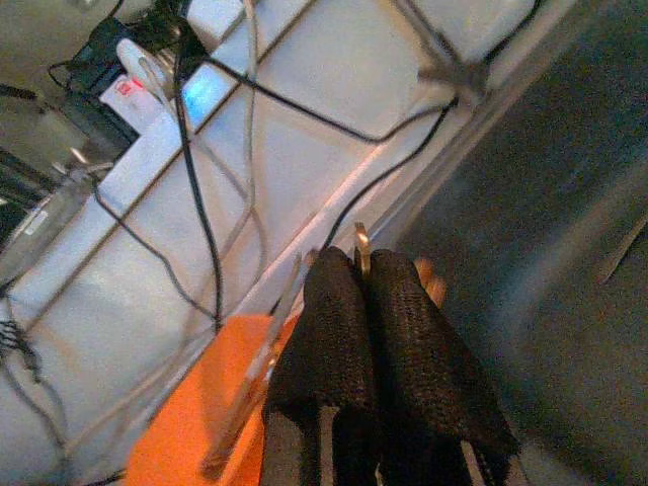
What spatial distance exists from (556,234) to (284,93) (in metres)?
0.328

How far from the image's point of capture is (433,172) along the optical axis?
41.8 centimetres

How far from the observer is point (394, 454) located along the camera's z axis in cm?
6.1

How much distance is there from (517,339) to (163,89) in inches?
17.01

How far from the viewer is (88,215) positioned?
410 millimetres

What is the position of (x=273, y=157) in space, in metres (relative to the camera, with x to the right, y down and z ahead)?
(-0.060, -0.095, 0.452)

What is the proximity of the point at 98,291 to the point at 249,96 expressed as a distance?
26.8 cm

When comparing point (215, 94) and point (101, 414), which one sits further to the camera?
point (101, 414)

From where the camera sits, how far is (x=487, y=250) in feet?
1.399

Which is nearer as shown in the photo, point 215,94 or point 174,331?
point 215,94

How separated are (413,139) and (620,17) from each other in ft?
0.728

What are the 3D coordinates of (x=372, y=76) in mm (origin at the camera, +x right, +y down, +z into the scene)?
(49, -186, 455)

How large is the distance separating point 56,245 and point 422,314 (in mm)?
448

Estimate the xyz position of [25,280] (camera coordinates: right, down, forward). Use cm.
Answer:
(-31.0, 3.8, 41.5)

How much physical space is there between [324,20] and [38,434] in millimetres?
569

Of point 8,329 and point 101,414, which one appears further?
point 101,414

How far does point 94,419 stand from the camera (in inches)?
18.99

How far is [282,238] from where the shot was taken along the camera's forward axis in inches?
19.02

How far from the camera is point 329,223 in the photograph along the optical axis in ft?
1.579

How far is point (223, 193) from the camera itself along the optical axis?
44.4cm

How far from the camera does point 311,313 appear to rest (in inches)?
2.87
